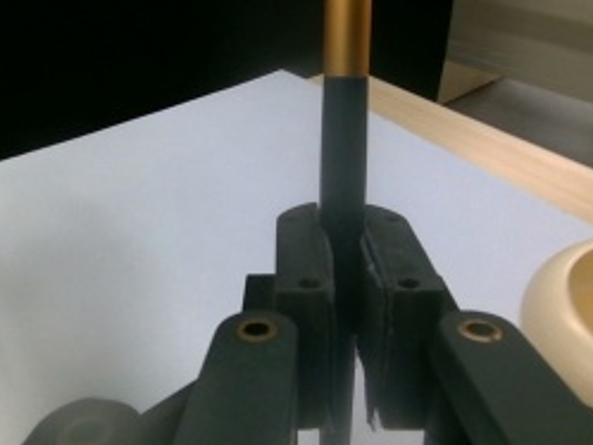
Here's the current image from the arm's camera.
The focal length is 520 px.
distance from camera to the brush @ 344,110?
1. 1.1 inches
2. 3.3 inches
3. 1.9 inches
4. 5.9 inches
2.
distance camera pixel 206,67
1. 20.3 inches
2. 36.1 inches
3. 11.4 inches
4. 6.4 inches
2.
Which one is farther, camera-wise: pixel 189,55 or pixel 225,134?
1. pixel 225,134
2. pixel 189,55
2.
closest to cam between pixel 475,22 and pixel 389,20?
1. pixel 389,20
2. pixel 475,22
1.
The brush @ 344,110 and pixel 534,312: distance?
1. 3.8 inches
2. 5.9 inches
2.
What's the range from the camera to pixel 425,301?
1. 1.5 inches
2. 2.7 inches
2.
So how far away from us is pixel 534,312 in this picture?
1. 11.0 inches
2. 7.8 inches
2.
